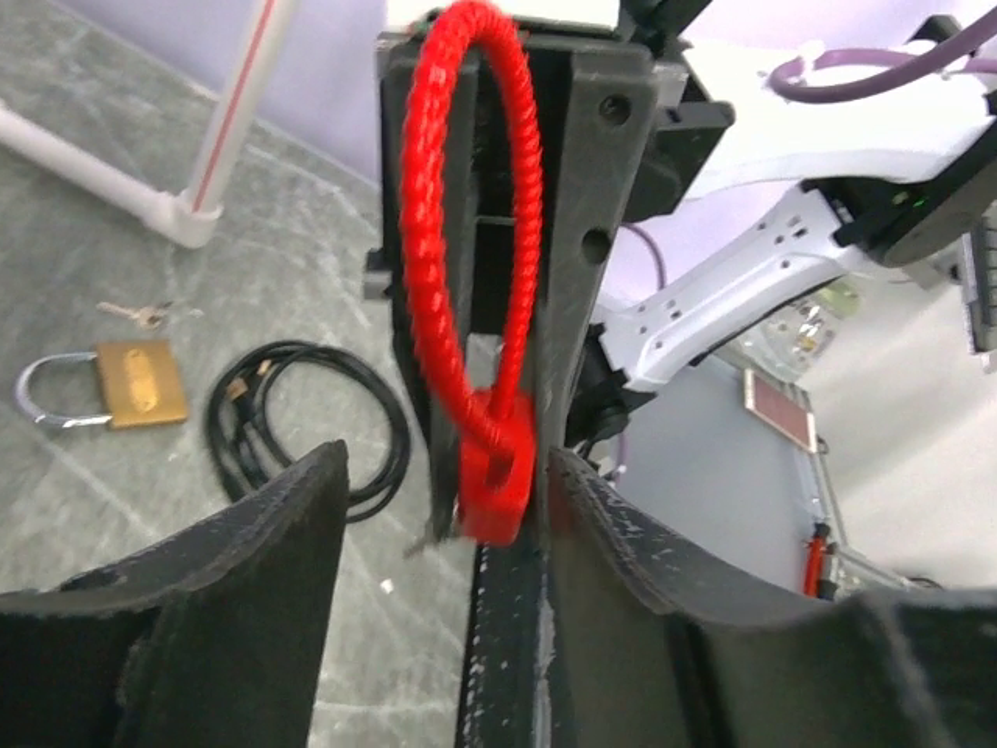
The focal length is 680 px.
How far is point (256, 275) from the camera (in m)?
0.596
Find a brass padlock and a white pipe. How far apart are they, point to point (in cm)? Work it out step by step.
Brass padlock: at (144, 396), depth: about 46.4 cm
White pipe: at (217, 141), depth: about 47.8 cm
Difference across the image: about 18.8 cm
Depth difference = 47.8 - 46.4 = 1.4 cm
Distance = sqrt(difference across the image^2 + depth difference^2) = sqrt(18.8^2 + 1.4^2) = 18.9 cm
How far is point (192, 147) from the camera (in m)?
0.633
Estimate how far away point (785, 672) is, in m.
0.041
